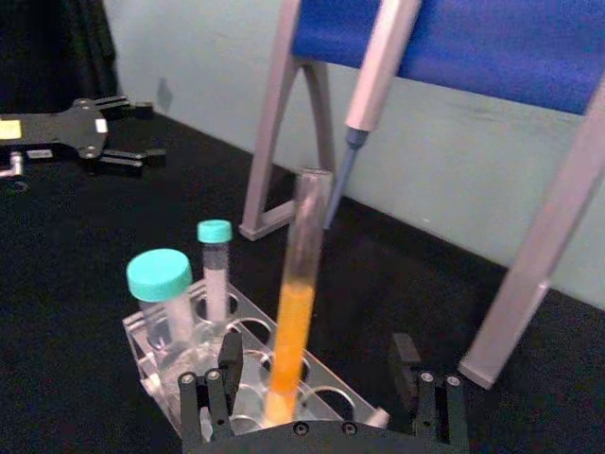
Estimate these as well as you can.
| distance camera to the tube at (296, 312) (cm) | 21.1 |
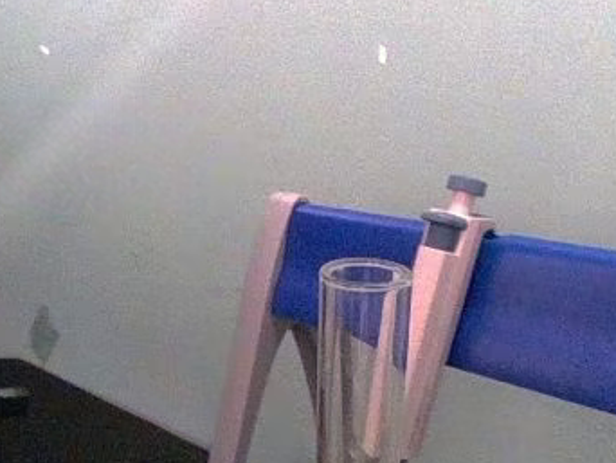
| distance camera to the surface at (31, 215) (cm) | 83.2 |
